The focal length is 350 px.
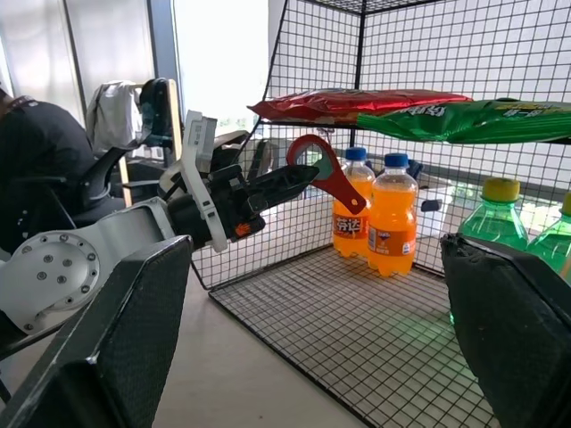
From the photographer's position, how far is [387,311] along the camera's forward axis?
0.389 m

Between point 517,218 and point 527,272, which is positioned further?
point 517,218

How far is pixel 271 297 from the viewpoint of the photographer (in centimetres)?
42.4

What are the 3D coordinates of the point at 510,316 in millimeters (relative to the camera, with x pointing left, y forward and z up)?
(-45, 68, -20)

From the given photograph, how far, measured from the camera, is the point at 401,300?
40.8 cm

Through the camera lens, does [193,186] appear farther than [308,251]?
No

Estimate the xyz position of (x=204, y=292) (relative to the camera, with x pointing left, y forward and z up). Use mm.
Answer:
(93, 442, -100)

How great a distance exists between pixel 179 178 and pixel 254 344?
0.581 ft

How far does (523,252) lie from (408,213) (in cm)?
37.3

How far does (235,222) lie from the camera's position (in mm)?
307

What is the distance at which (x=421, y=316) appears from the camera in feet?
1.242

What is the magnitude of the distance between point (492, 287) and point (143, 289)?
7.2 centimetres

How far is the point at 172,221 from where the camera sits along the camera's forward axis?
0.290 metres

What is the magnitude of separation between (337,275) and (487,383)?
1.301ft

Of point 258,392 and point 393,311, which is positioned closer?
point 258,392

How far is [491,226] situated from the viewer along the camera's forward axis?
0.318 metres

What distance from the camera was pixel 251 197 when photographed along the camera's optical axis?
0.997 feet

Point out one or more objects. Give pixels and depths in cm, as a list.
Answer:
- red bottle opener (326,169): 35.0 cm
